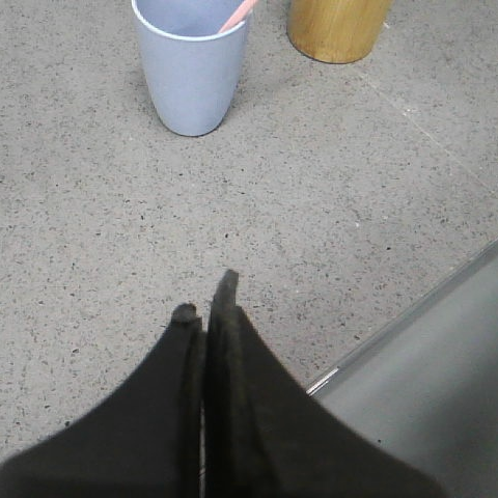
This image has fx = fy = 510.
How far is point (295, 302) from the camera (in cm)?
33.8
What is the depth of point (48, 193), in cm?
37.3
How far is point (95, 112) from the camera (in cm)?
41.5
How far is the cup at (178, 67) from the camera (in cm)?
34.9
